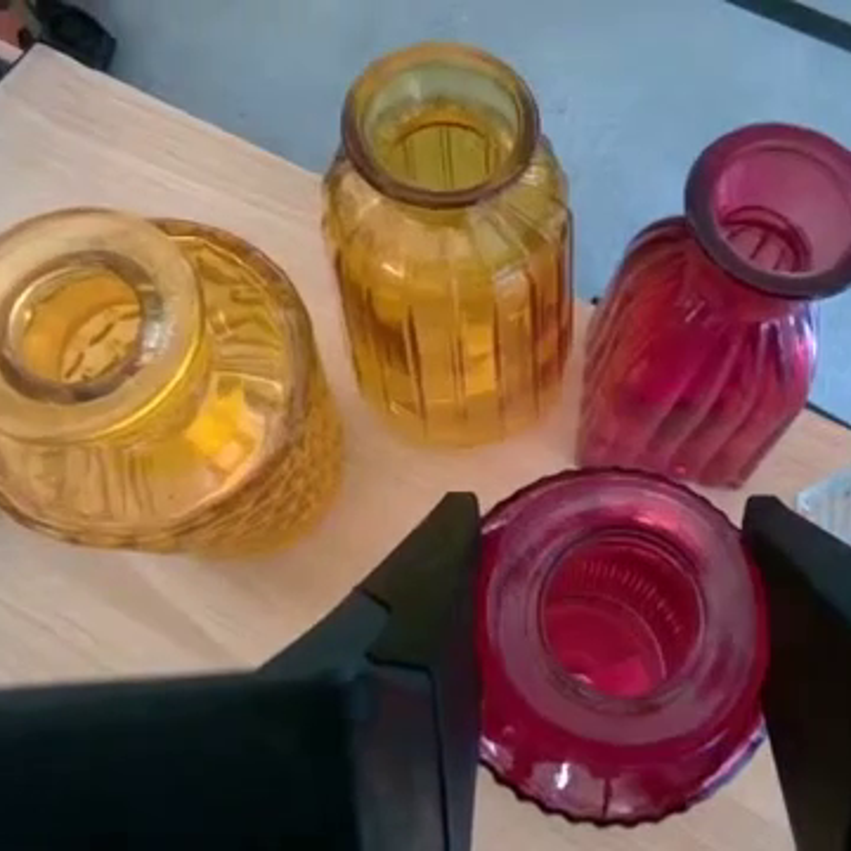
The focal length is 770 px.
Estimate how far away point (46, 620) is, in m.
0.20
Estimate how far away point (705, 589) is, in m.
0.09
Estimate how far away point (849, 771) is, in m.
0.07
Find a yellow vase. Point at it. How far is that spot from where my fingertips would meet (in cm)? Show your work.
Where the fingertips would meet: pixel (614, 551), depth ≈ 10.9 cm
Yellow vase: pixel (152, 438), depth ≈ 12.8 cm
Forward = object depth - fingertip depth = 12.8 - 10.9 = 1.9 cm
Right of the fingertips ≈ -7.6 cm
Down from the fingertips ≈ -1.6 cm
Total distance = sqrt(forward^2 + right^2 + down^2) = sqrt(1.9^2 + (-7.6)^2 + (-1.6)^2) = 8.0 cm
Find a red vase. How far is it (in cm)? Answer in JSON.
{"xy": [703, 322], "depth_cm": 14.9}
